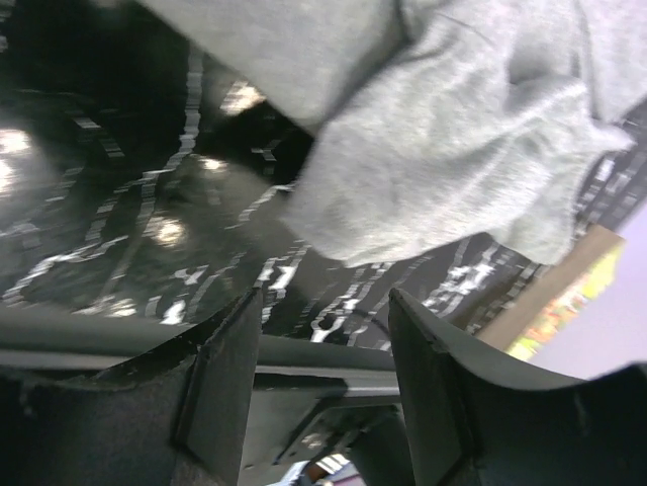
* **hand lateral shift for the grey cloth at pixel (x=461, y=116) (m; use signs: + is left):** -0.056
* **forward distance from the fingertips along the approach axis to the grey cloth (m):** 0.061
